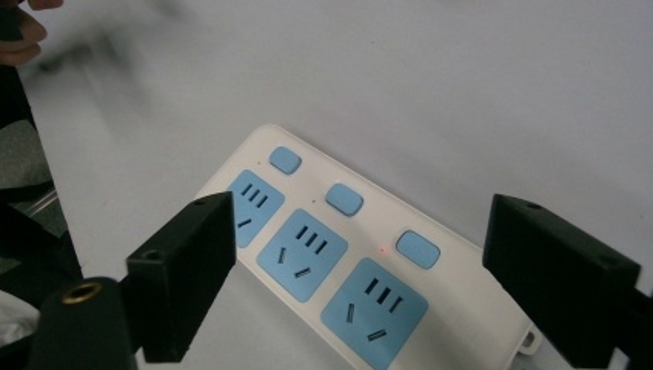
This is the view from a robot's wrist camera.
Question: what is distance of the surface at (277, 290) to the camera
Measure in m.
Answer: 0.153 metres

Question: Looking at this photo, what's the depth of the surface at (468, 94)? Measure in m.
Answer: 0.203 metres

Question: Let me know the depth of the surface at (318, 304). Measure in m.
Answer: 0.145 metres

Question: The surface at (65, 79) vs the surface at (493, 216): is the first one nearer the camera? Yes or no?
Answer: no

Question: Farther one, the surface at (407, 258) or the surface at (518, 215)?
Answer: the surface at (407, 258)

